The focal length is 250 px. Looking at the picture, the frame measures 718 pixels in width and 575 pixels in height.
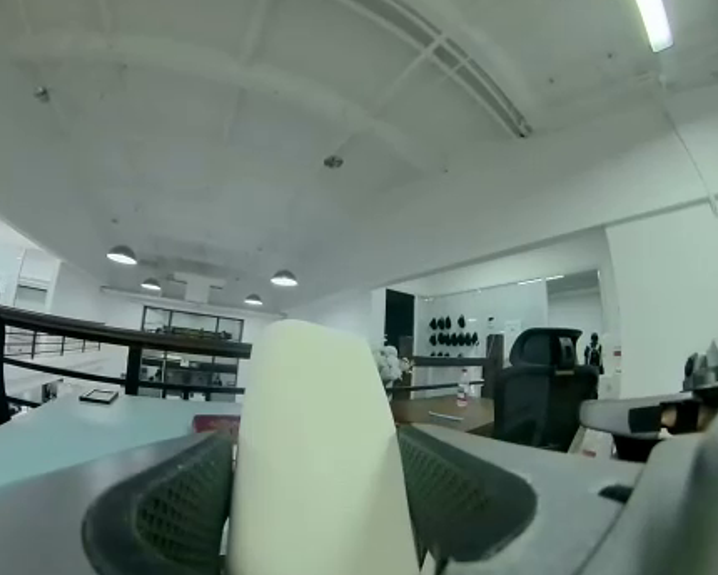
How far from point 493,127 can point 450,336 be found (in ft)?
12.097

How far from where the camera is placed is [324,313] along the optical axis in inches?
225.98

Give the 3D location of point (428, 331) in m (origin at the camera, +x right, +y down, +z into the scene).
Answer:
(1.501, 0.933, 5.382)

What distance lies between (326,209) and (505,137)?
2792 mm

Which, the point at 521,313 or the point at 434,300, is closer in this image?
the point at 521,313

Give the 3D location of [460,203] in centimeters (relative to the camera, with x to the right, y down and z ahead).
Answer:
(128.1, -105.7, 310.2)

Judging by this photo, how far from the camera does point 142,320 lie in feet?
16.573

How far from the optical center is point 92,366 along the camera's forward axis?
3856mm

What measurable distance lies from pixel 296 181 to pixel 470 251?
2.512 m

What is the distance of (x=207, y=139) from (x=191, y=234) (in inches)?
96.83

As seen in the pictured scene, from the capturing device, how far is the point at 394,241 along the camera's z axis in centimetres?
384.8

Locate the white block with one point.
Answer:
[316, 522]

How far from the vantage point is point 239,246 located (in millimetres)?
4897

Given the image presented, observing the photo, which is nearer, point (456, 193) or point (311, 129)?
point (311, 129)

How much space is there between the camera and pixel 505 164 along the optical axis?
269.5 cm

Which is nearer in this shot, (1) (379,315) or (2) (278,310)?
(1) (379,315)

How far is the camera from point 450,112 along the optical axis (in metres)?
2.546

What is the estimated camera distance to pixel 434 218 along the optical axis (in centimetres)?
336.6
